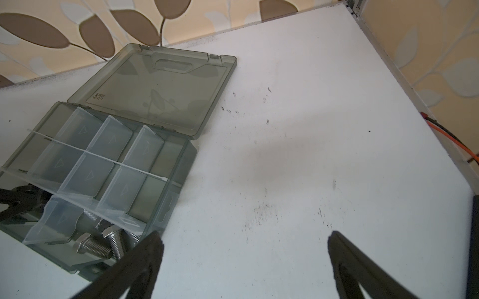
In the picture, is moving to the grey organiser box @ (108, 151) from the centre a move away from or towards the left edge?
Towards

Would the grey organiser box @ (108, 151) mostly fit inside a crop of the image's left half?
Yes

